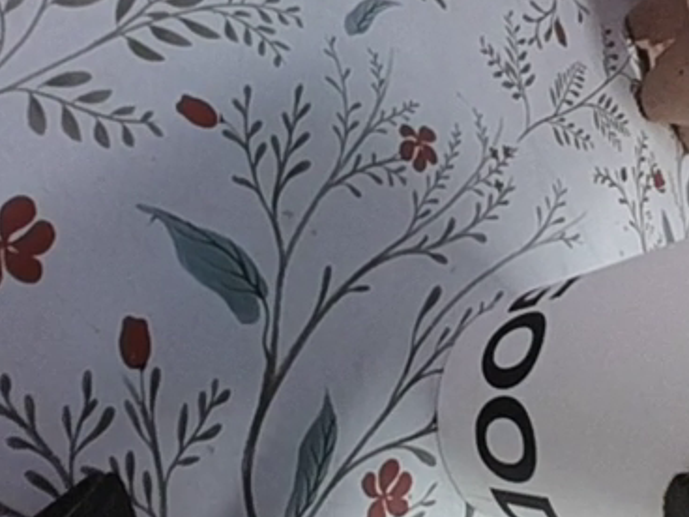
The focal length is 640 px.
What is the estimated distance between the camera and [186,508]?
113mm

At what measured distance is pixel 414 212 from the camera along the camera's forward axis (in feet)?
0.53

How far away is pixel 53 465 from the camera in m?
0.10

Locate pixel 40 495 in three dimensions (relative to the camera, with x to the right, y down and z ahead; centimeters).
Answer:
(-5.3, 4.2, 9.8)

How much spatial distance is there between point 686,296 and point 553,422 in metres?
0.04

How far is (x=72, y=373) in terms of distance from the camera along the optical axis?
106 millimetres

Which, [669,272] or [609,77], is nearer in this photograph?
[669,272]

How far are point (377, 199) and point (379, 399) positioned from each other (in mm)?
48

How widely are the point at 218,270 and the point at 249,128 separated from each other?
33mm

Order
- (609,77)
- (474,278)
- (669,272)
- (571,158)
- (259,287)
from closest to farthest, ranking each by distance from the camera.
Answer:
(669,272) → (259,287) → (474,278) → (571,158) → (609,77)

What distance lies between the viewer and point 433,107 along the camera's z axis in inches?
6.77

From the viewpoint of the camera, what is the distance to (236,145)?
134 mm

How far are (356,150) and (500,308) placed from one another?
0.175 ft

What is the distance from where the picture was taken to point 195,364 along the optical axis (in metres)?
0.12

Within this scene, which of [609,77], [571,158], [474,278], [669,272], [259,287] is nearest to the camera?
[669,272]

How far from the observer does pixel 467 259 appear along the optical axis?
169mm

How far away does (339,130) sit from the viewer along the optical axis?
0.15 metres

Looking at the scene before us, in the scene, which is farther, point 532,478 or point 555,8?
point 555,8

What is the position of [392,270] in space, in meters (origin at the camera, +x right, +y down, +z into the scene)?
(0.011, 0.003, 0.153)

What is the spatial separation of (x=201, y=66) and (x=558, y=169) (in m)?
0.13

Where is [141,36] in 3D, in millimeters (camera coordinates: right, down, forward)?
(-43, -45, 124)

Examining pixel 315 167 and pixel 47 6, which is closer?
pixel 47 6

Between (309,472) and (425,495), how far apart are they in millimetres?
34
